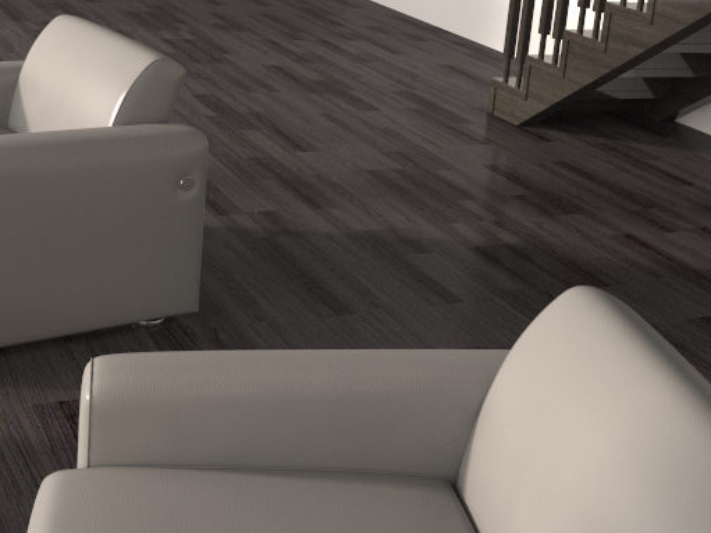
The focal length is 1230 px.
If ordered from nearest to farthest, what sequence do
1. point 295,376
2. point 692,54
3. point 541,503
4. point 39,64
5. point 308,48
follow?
point 541,503
point 295,376
point 39,64
point 692,54
point 308,48

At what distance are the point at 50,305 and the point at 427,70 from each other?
4.22m

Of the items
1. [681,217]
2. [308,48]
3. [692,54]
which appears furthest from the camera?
[308,48]

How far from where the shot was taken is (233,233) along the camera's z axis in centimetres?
412

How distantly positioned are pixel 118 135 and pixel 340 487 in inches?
58.6

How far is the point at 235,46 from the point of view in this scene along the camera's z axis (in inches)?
280

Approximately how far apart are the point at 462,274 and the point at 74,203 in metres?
1.37

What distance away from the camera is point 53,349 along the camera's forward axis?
125 inches

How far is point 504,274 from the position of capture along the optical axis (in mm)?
3971

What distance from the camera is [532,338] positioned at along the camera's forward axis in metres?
1.90

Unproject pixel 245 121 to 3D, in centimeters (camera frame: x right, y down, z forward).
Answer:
(-49, -65, 551)

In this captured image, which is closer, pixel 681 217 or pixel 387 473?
pixel 387 473

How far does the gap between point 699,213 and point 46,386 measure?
9.18ft

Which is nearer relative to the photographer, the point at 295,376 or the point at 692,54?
the point at 295,376

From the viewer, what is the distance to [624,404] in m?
1.62

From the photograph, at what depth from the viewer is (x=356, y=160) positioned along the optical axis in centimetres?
508

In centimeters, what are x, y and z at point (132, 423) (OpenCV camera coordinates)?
(-33, 23, 188)

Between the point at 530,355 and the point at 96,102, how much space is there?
180 centimetres

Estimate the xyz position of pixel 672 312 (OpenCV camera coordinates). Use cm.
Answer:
(98, 14, 379)

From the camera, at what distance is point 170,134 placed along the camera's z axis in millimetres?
3185

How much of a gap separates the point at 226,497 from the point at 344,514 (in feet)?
0.57

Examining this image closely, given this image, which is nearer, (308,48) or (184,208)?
(184,208)

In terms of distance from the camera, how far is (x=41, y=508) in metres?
1.79
